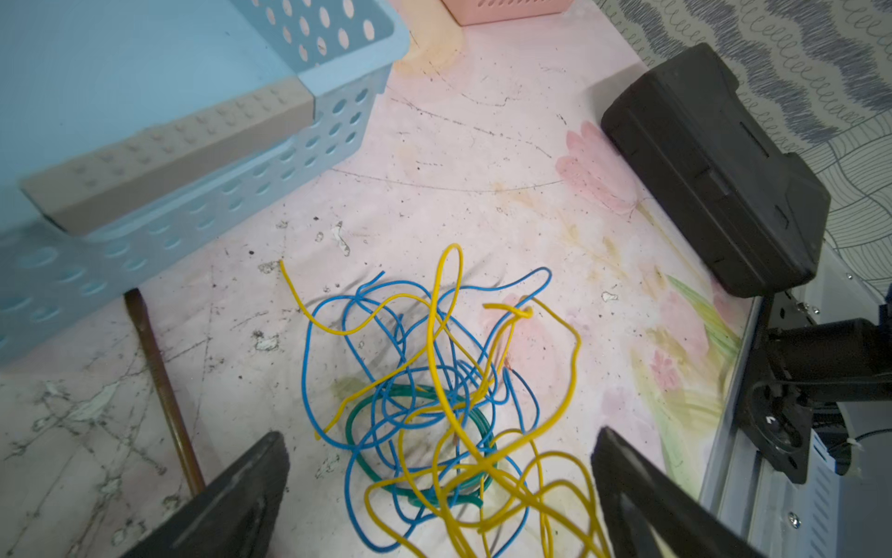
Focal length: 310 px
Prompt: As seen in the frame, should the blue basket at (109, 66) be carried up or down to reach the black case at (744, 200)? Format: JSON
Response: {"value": "down"}

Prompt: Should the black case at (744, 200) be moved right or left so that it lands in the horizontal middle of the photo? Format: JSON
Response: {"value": "left"}

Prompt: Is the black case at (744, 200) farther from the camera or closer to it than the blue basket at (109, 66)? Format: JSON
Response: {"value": "farther"}

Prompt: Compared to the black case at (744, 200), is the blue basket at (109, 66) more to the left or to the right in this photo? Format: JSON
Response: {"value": "left"}

